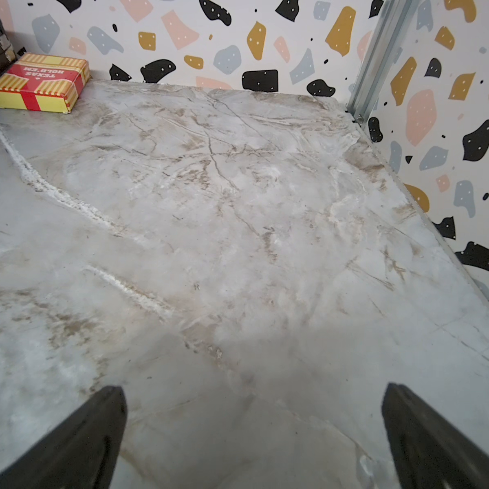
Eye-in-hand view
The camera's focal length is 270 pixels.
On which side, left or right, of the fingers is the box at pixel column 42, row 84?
left

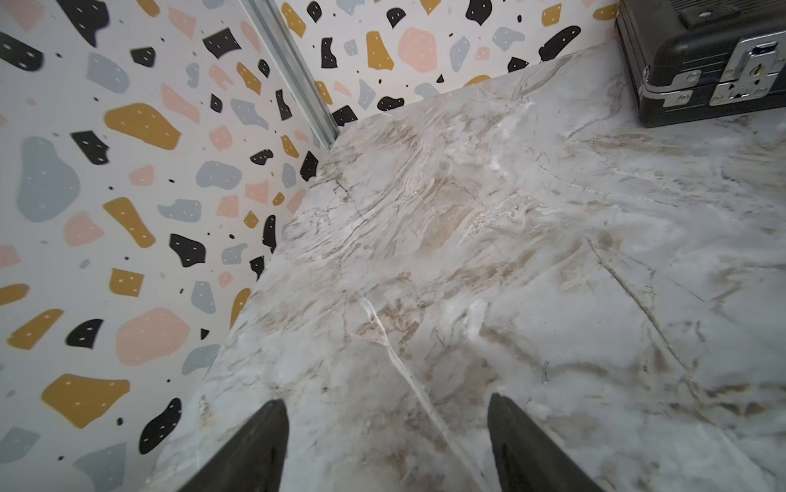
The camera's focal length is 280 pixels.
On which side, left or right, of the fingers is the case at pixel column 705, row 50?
right

